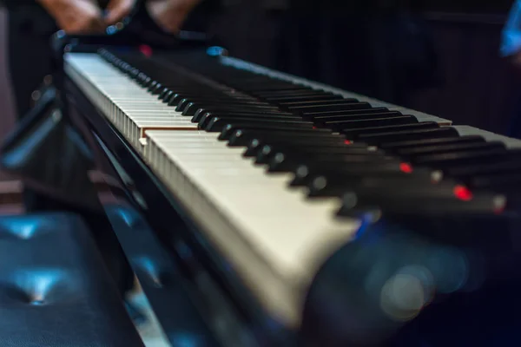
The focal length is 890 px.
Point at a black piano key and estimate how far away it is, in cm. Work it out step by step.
Position in the image: (427, 204)
Opposite edges: (340, 207), (505, 204)
Size in the image = sqrt((505 - 340)^2 + (207 - 204)^2) = 165 px
Real size ≈ 9.2 cm
Distance = focal length * real size / size in the image = 890 * 9.2 / 165 = 49.6 cm
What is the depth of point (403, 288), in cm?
40.9
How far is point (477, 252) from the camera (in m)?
0.438
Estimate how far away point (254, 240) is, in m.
0.465
